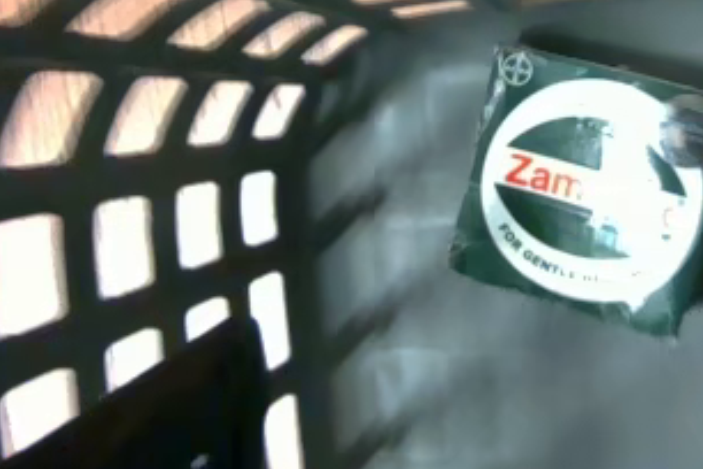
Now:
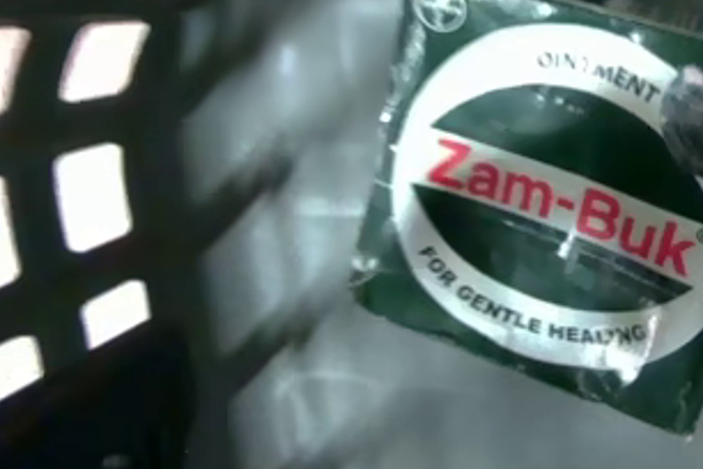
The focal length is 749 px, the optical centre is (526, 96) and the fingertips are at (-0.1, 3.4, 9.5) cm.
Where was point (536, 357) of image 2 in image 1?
[573, 296]
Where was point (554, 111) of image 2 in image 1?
[586, 133]
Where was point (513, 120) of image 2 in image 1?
[560, 140]
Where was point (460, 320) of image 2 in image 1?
[524, 275]
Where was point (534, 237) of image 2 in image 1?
[572, 214]
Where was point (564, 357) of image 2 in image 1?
[591, 294]
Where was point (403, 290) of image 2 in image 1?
[485, 257]
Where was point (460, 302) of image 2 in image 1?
[525, 261]
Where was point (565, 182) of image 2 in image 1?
[592, 176]
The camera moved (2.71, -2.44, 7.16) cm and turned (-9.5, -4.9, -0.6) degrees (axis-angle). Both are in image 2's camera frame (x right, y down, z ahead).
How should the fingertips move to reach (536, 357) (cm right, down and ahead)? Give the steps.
Same point in image 1: (573, 296)
Lens distortion: small
With the camera's turn undone = (573, 296) rotated by (9.5, 4.9, 0.6) degrees = (634, 169)
Parallax in y = 169 − 357 = -188 px
Pixels from centre = 169 − 96 = 73 px
Depth = (focal length × move down − pixels from centre × move ahead) ÷ parallax = (749 × (-2.44) − 73 × 7.16) ÷ (-188) = (-1827.56 − 522.68) ÷ (-188) = -2350.24 ÷ (-188) = 12.5 cm
Right of the camera = (x − centre x) × depth ÷ focal length = (536 − 526) × 12.5 ÷ 749 = 0.2 cm
Down from the camera = (y − centre y) × depth ÷ focal length = (357 − 96) × 12.5 ÷ 749 = 4.4 cm
Offset = (right, down, depth) − fingertips = (0.2, 4.4, 12.5) − (-0.1, 3.4, 9.5) = (0.3, 1.0, 3.0) cm
Would the fingertips close on that exact spot? no
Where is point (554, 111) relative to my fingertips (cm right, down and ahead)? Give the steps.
Same point in image 1: (586, 133)
Lens distortion: small
With the camera's turn undone = (586, 133) rotated by (9.5, 4.9, 0.6) degrees = (652, 9)
Parallax in y = 9 − 111 = -102 px
Pixels from centre = 9 − 96 = -87 px
Depth = (focal length × move down − pixels from centre × move ahead) ÷ parallax = (749 × (-2.44) − (-87) × 7.16) ÷ (-102) = (-1827.56 − (-622.92)) ÷ (-102) = -1204.64 ÷ (-102) = 11.8 cm
Right of the camera = (x − centre x) × depth ÷ focal length = (554 − 526) × 11.8 ÷ 749 = 0.4 cm
Down from the camera = (y − centre y) × depth ÷ focal length = (111 − 96) × 11.8 ÷ 749 = 0.2 cm
Offset = (right, down, depth) − fingertips = (0.4, 0.2, 11.8) − (-0.1, 3.4, 9.5) = (0.5, -3.2, 2.3) cm
Would the fingertips close on that exact spot? no
